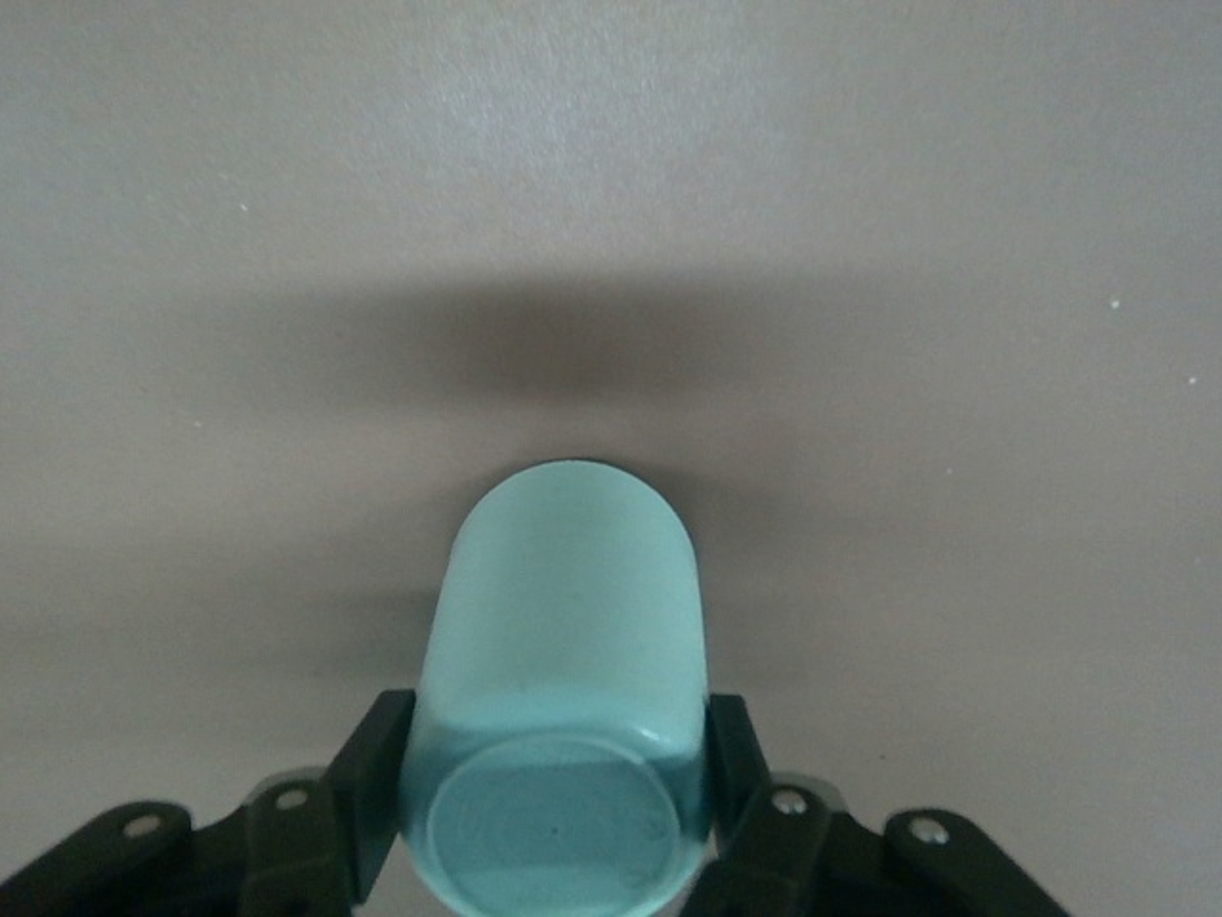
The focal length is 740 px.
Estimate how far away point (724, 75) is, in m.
0.168
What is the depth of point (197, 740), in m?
0.221
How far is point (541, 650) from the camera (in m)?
0.133
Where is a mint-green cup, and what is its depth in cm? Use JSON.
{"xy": [554, 788], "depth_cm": 12.4}
